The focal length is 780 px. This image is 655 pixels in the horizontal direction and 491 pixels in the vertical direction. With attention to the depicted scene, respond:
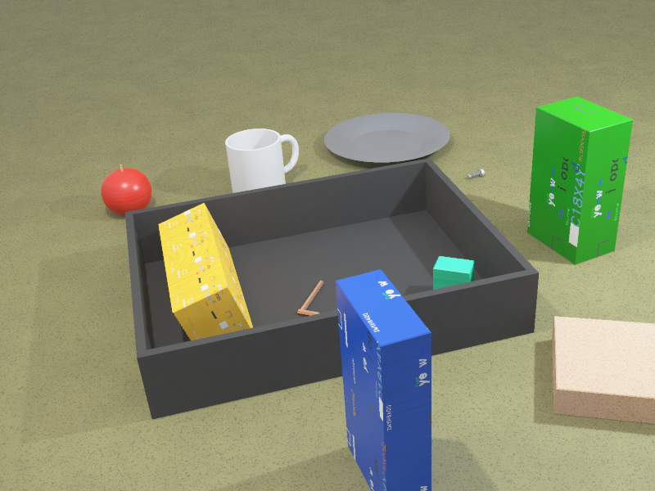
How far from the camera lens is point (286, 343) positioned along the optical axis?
2.434 feet

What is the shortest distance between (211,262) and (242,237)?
0.188m

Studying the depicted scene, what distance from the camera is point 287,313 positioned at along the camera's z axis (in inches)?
34.44

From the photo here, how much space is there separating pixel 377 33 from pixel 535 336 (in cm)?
117.6

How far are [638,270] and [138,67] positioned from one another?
1209mm

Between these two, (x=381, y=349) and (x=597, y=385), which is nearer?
(x=381, y=349)

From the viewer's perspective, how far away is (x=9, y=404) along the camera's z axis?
0.777m

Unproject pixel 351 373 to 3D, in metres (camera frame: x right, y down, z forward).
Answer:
(0.019, 0.103, 0.623)

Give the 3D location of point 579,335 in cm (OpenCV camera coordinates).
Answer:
(24.6, 8.9, 76.0)

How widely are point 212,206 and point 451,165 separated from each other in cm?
39.9

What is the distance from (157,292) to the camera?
929 mm

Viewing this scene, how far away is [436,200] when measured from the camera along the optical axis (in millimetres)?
1010

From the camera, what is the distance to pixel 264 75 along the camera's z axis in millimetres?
1615

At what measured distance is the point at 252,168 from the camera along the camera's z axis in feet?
3.562

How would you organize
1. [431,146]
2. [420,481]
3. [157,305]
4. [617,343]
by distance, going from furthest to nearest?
[431,146] > [157,305] > [617,343] > [420,481]

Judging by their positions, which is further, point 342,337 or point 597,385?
point 597,385

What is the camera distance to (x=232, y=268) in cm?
89.6

